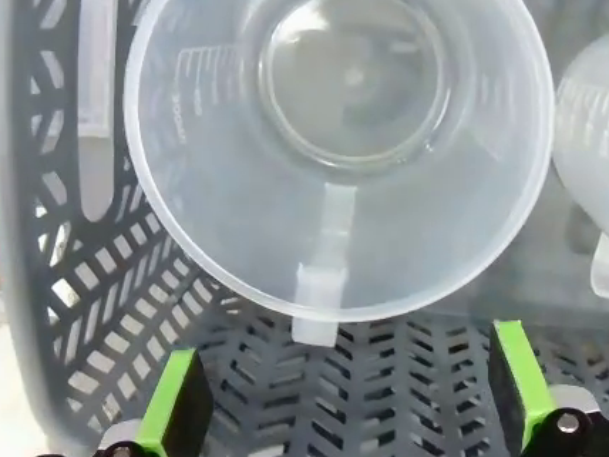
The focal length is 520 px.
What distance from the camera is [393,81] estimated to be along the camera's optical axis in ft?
0.647

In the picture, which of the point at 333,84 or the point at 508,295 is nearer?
the point at 333,84

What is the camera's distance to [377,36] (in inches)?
7.54

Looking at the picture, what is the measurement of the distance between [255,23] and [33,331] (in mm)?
127

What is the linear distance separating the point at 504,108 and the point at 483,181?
2.2cm

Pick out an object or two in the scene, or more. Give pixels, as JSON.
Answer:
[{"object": "clear measuring jug", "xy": [337, 97]}]

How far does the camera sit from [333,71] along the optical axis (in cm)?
19.9

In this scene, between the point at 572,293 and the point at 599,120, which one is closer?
the point at 599,120

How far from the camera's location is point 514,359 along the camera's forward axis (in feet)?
0.385

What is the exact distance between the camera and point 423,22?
0.184 metres

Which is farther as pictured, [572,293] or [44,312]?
[572,293]

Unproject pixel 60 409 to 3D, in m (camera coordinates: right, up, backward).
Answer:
(-0.078, -0.059, -0.147)

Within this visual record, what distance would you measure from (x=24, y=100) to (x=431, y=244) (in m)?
0.118

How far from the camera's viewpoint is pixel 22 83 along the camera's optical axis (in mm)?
112

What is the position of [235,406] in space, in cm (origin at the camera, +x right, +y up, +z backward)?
(-2.4, -6.3, -17.6)

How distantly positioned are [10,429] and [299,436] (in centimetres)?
131.9

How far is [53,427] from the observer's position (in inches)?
5.65

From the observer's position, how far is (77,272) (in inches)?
6.02
